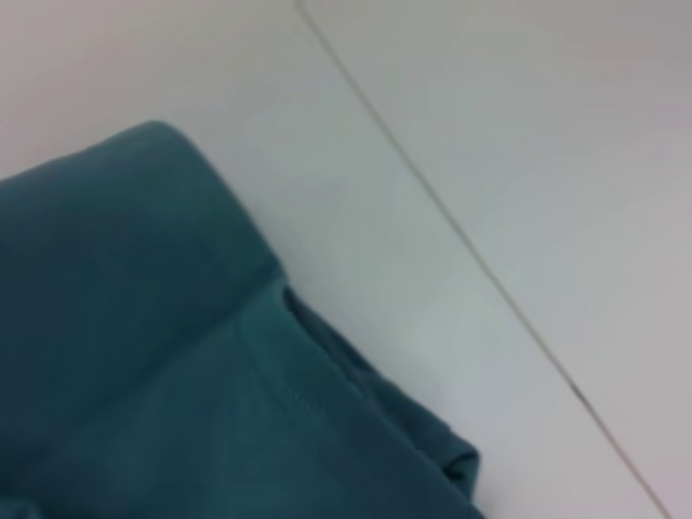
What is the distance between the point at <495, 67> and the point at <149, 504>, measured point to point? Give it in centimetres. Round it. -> 34
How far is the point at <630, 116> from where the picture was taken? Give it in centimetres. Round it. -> 46
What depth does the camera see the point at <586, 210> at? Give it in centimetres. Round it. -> 41
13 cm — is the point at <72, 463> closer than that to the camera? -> no
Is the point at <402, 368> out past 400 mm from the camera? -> no
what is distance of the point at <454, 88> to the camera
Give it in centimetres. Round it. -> 41
